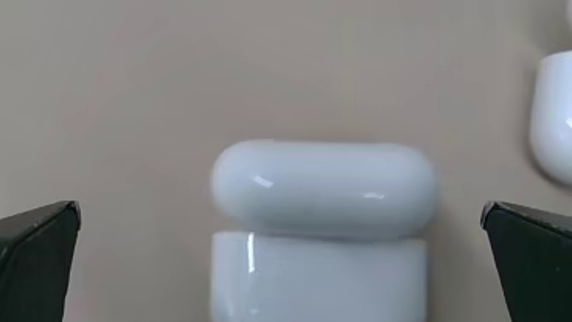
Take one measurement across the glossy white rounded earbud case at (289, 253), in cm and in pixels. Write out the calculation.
Real span ~ 4.5 cm
Edges: (214, 251), (426, 258)
Span in pixels = sqrt((426 - 214)**2 + (258 - 251)**2) = 212 px
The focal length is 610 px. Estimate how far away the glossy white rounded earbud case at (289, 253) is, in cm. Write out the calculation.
Distance = focal length * real span / span in pixels = 610 * 4.5 / 212 = 12.9 cm
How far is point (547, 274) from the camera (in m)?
0.08
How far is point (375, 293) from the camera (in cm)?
12.4
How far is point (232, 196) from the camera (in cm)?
12.3
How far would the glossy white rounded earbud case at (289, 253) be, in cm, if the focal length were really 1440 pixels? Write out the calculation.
Distance = focal length * real span / span in pixels = 1440 * 4.5 / 212 = 30.6 cm
